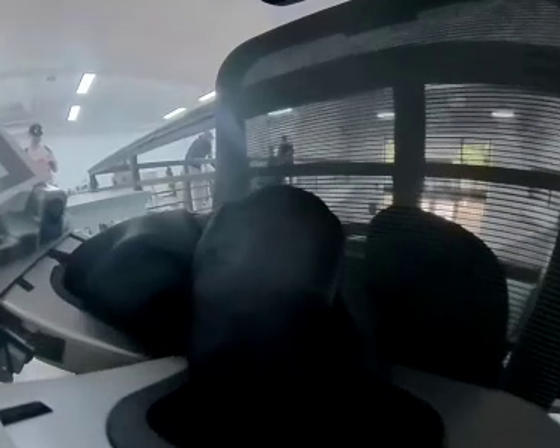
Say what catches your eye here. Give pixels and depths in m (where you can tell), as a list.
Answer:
- bag (265, 307)
- backrest (477, 110): 0.310 m

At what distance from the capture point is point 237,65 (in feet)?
1.180

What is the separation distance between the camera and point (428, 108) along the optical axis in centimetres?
35.9

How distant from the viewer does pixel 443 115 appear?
347 mm

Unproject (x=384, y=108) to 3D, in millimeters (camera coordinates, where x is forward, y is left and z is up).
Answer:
(403, -205, 229)

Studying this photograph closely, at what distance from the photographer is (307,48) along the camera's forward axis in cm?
32.5

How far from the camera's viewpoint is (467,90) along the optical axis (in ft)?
1.008

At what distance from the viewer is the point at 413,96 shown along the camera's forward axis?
365 mm

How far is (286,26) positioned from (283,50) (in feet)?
0.129

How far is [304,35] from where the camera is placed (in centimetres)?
29.4

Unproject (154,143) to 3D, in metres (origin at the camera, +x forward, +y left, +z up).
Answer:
(1.021, 0.620, 0.405)

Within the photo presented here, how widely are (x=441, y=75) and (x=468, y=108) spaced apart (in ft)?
0.251

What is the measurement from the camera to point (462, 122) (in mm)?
332
